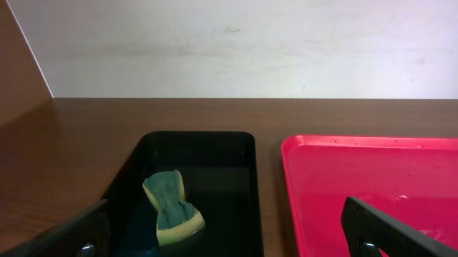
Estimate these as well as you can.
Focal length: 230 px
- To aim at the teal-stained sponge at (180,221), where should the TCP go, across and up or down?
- Left: 2.1 in and down: 5.2 in
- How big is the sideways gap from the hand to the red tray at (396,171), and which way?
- Right: 10.2 in
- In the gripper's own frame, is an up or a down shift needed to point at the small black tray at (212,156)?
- Down
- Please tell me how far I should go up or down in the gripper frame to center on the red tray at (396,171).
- Down: 5.7 in
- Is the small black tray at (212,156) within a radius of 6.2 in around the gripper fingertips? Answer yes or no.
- No
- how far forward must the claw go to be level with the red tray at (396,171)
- 8.8 in
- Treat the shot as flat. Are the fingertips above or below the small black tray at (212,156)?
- Below
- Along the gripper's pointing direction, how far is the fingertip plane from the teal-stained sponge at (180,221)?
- 4.4 in
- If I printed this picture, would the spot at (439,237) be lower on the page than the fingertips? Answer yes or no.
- Yes
